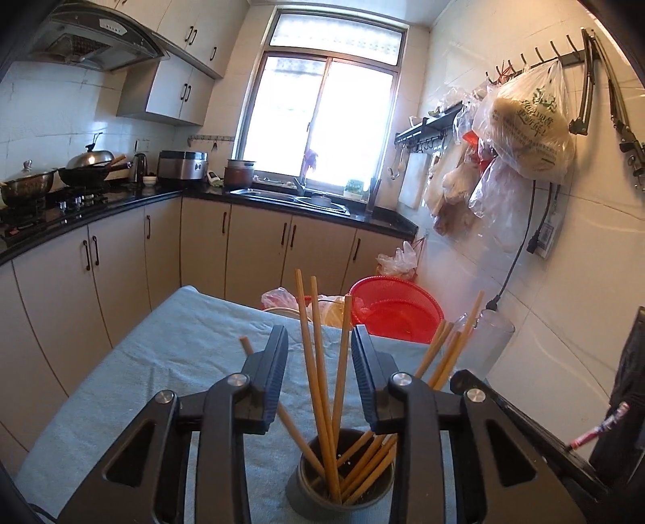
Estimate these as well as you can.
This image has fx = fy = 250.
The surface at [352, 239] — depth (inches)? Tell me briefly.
That's 53.9 inches.
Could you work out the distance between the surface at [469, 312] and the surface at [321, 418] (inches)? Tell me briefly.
They're about 28.4 inches apart.
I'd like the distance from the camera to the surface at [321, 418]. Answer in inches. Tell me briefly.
The camera is 6.8 inches from the surface at [321, 418].
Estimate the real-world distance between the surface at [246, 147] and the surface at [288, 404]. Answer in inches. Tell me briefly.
approx 77.7 inches
